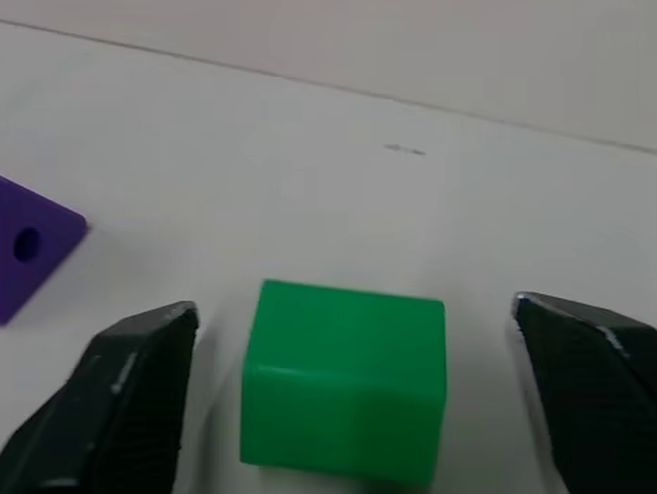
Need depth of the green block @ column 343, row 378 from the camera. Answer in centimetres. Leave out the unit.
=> 8.1
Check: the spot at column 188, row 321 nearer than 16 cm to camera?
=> Yes.
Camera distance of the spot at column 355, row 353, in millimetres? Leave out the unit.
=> 84
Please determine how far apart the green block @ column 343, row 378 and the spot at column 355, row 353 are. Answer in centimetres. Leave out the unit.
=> 0.5
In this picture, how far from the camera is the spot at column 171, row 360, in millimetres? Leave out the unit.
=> 85
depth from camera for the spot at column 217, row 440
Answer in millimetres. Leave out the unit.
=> 99
